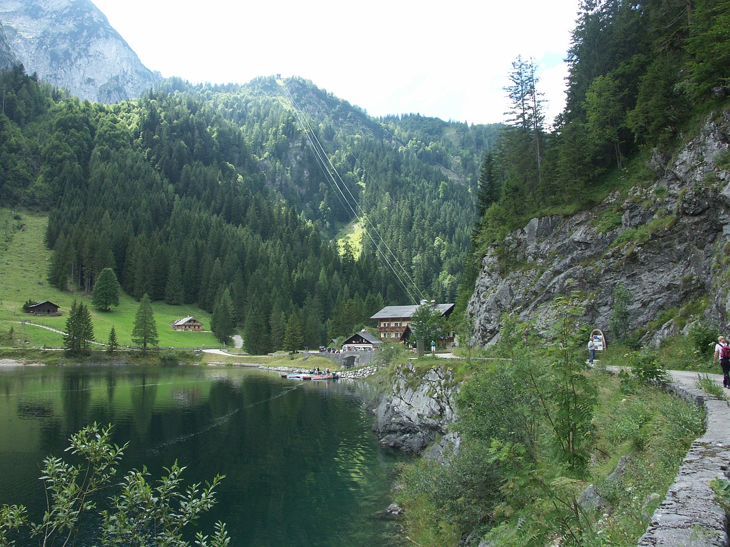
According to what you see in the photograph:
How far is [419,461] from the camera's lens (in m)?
29.7

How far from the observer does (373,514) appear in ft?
80.2

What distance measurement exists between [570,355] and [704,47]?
110ft

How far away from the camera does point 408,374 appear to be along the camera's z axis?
3897cm

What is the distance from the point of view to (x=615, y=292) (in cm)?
3164

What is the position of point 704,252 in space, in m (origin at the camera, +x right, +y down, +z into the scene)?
(21.25, -1.34, 28.36)

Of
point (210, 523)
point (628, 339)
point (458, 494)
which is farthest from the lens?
point (628, 339)

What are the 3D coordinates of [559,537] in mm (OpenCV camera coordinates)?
(4149, 5632, 9656)

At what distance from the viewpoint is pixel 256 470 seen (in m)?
32.2

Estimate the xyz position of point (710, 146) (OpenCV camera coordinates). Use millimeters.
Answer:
(22191, -8178, 29078)

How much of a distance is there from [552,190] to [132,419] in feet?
159

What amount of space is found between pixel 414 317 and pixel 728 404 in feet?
213

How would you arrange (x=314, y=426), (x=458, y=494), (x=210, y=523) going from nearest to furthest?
1. (x=458, y=494)
2. (x=210, y=523)
3. (x=314, y=426)

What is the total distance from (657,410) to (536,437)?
14.0 ft

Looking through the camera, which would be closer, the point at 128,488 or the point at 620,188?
the point at 128,488

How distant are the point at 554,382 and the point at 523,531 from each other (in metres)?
2.77

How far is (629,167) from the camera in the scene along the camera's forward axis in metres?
39.4

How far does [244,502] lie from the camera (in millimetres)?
26562

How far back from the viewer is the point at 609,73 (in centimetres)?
4278

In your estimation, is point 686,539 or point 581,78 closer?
point 686,539

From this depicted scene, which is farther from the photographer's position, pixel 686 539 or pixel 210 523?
pixel 210 523

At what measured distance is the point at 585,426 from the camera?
31.8 ft

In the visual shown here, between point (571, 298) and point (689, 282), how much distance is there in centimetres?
2569
